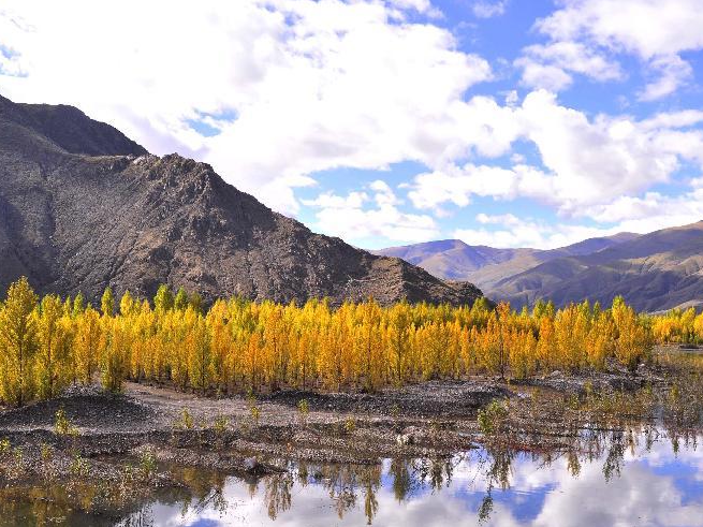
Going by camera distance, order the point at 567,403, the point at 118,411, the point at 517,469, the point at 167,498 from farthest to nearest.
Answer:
the point at 567,403 → the point at 118,411 → the point at 517,469 → the point at 167,498

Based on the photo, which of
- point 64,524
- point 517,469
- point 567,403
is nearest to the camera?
point 64,524

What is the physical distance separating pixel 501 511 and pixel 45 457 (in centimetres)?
2587

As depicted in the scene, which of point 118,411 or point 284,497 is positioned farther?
point 118,411

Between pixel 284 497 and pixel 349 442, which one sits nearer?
pixel 284 497

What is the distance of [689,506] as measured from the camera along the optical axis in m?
33.0

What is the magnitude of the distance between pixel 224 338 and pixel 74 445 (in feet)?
118

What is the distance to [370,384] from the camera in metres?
74.6

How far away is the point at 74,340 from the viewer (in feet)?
223

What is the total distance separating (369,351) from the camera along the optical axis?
2971 inches

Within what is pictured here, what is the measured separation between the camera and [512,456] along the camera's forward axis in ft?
140

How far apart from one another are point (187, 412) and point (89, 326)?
97.6ft

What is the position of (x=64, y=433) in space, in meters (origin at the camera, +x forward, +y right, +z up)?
(38.84, -19.24, -11.41)

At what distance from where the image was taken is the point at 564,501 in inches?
1298

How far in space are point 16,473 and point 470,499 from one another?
24823 mm

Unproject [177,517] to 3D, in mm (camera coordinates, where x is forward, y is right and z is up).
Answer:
(27719, -8258, -12103)

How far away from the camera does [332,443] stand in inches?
1724

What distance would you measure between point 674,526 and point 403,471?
568 inches

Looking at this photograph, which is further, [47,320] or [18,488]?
[47,320]

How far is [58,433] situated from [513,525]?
28907 mm

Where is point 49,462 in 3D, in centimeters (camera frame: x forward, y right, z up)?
(3380, -1769, -1167)

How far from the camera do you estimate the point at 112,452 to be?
37.6m

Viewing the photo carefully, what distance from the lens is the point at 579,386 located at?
8172 centimetres
